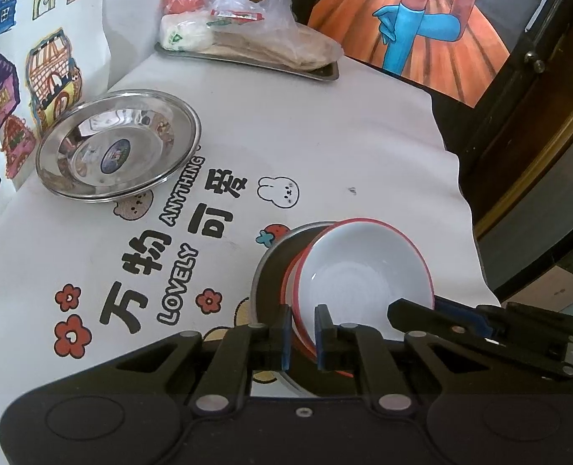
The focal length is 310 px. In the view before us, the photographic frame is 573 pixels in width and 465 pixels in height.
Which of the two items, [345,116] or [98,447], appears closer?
[98,447]

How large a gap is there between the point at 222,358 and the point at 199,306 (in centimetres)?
14.1

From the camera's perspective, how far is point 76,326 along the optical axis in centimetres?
17.6

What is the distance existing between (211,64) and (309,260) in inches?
15.53

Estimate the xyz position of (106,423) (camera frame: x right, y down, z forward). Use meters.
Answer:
(-0.037, 0.038, 0.046)

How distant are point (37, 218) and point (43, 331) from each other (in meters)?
0.107

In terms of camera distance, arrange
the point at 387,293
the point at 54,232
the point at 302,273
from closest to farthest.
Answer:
1. the point at 302,273
2. the point at 387,293
3. the point at 54,232

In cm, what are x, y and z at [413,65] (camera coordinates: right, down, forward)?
(37.3, -50.5, 78.4)

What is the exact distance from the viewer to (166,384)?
0.209ft

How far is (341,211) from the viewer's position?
0.982 ft

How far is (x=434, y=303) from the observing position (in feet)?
0.553

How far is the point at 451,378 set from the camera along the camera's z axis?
0.204ft

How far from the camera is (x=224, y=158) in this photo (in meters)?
0.305

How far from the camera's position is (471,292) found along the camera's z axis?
0.912 ft

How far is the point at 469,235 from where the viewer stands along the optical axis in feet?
1.080

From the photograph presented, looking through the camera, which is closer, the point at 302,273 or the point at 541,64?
the point at 302,273

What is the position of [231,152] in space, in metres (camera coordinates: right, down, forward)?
(-0.057, -0.082, 0.313)

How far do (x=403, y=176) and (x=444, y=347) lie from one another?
310 millimetres

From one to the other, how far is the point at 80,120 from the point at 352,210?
0.301 m

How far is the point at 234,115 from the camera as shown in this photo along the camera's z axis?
13.89 inches

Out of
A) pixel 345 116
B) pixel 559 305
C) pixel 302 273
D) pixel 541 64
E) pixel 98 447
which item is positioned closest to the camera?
pixel 98 447

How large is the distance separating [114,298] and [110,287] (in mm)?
10

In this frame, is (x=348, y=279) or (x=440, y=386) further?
(x=348, y=279)
